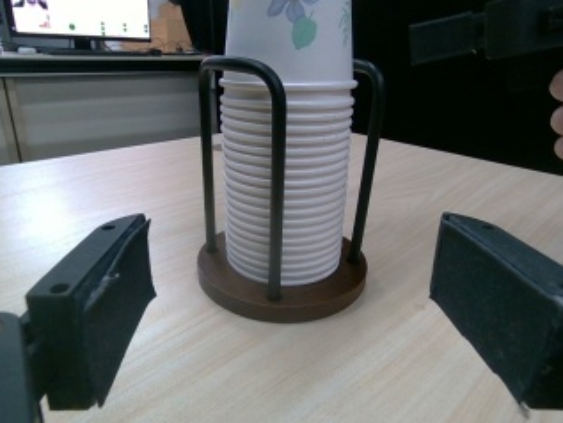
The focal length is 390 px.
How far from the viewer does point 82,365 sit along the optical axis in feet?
0.195

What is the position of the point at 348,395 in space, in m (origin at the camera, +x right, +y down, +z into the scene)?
(0.029, 0.079, 0.167)

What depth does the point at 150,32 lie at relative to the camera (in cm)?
177.5

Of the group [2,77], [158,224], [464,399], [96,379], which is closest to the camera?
[96,379]

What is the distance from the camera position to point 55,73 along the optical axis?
1.326 meters

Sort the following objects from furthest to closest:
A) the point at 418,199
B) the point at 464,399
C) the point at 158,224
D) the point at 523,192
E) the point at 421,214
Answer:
the point at 523,192
the point at 418,199
the point at 421,214
the point at 158,224
the point at 464,399

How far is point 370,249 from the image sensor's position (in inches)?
11.49

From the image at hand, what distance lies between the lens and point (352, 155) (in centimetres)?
54.5

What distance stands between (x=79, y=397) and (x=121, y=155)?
1.548ft

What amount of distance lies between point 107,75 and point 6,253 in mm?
1444

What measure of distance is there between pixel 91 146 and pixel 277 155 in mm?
1570

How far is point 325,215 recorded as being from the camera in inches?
8.33

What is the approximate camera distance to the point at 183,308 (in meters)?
0.211

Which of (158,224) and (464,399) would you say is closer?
(464,399)

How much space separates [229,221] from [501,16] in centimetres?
16.3

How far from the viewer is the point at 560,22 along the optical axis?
175 millimetres

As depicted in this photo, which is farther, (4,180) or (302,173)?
(4,180)

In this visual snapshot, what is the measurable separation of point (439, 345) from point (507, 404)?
3.7cm

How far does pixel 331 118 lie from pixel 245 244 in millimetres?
83

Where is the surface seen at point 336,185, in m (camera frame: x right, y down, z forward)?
(0.029, -0.014, 0.210)

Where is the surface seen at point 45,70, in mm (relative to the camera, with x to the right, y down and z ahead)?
(-834, -499, 1296)

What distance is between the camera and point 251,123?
0.617 feet

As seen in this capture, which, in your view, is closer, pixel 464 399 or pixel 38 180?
pixel 464 399
